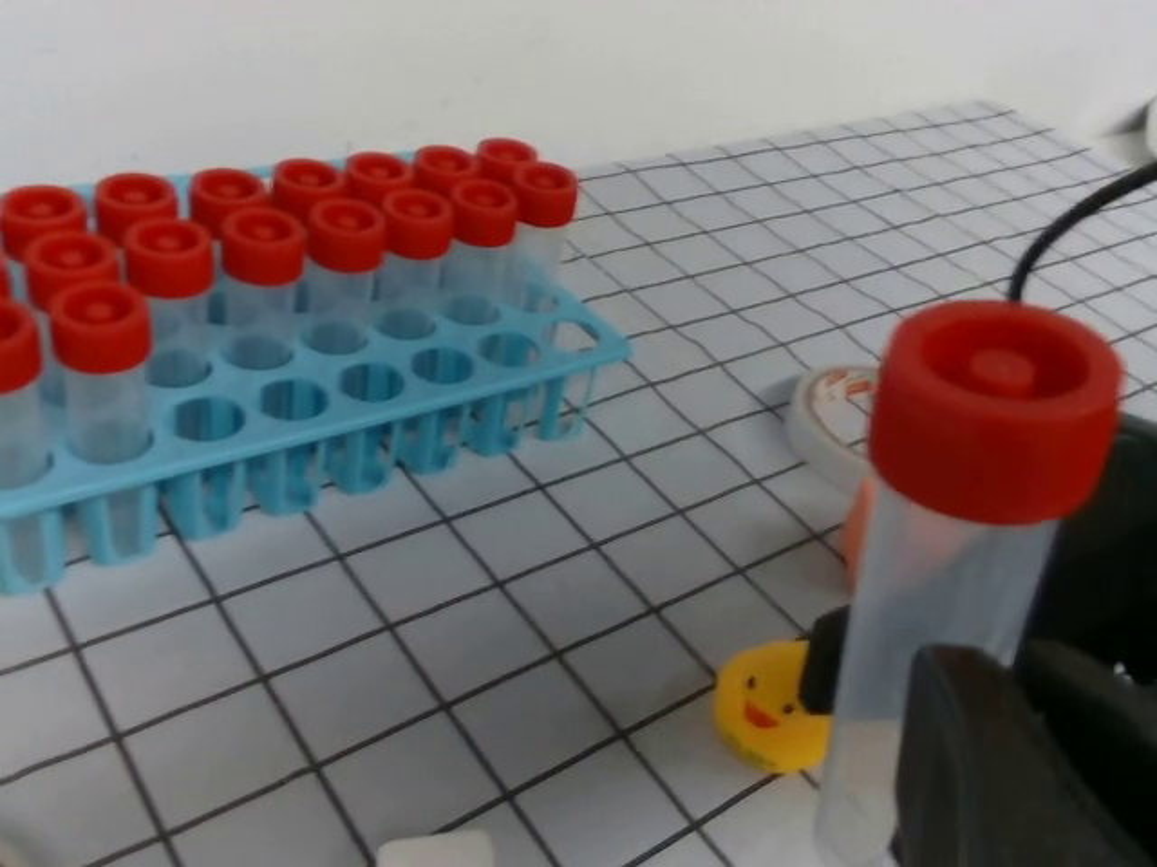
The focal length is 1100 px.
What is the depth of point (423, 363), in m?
0.474
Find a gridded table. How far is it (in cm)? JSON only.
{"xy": [545, 598], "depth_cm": 44.5}
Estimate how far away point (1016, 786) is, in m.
0.084
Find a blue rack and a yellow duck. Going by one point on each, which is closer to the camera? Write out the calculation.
Blue rack: pixel (364, 461), depth ≈ 46.1 cm
Yellow duck: pixel (769, 710), depth ≈ 38.5 cm
Compare the depths: 38.5 < 46.1
Closer: yellow duck
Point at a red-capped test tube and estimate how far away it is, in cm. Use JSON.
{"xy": [950, 544], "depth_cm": 13.4}
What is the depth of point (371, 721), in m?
0.384
